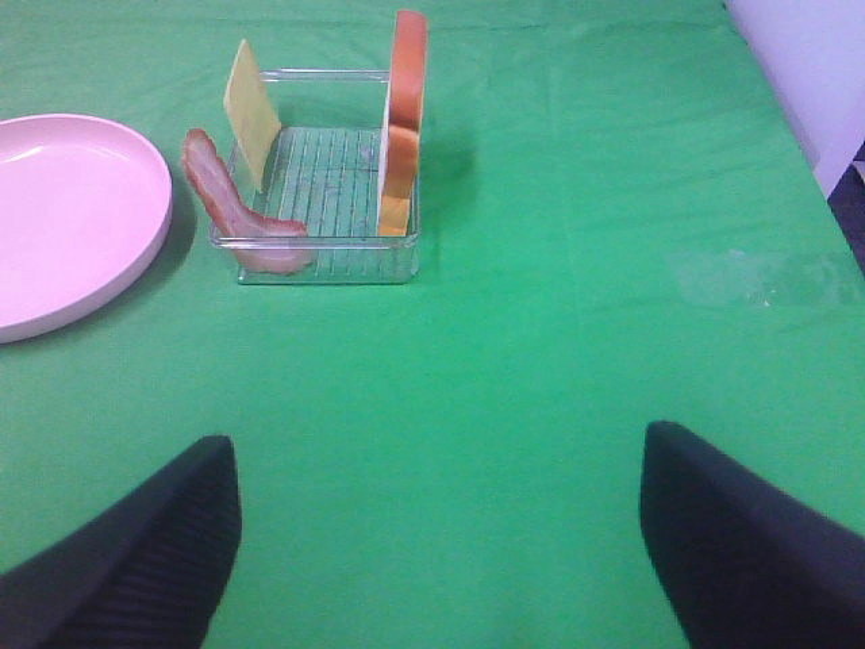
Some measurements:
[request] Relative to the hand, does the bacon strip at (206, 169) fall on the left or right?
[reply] Left, that's it.
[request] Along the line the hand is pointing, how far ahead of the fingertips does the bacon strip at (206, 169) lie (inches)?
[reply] About 12.8 inches.
